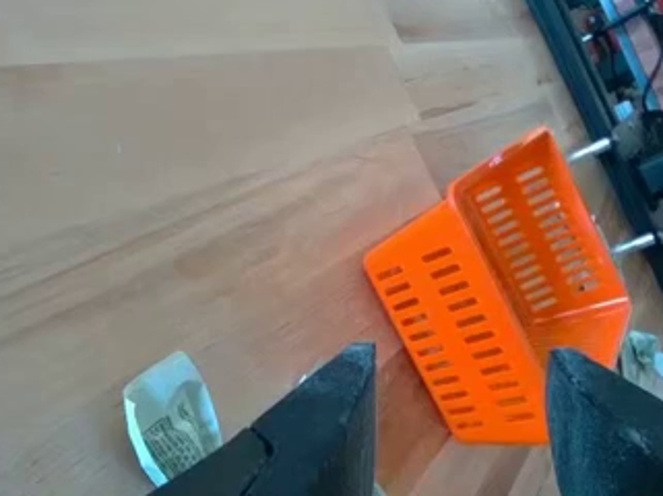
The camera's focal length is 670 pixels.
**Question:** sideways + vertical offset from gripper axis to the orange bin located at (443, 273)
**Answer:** right 0.2 cm and down 3.2 cm

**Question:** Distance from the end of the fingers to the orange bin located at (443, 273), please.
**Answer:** 14.2 cm

